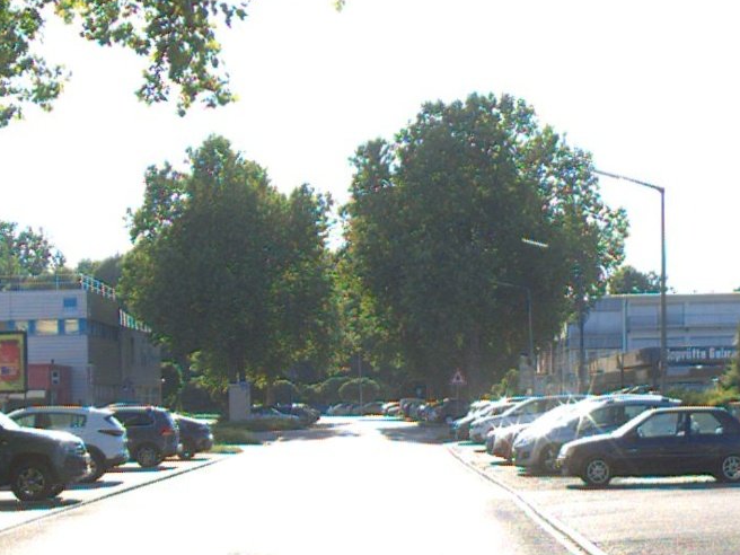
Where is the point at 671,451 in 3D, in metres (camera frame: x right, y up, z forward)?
(5.46, -3.01, 32.76)

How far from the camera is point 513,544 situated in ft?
70.5

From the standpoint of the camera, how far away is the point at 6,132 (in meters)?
30.7

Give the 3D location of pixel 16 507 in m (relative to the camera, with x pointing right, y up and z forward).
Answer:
(-6.27, -3.88, 32.27)

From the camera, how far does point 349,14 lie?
2805 centimetres

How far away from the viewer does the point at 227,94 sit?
26276 millimetres

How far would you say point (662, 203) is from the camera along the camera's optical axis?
2469 inches

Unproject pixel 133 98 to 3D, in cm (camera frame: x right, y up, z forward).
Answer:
(-323, 232, 2515)

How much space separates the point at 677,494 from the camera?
97.2ft

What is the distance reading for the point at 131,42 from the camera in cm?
2693

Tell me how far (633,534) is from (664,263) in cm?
4141

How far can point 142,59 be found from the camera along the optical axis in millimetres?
25890

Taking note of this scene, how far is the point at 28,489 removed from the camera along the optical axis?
33109 mm
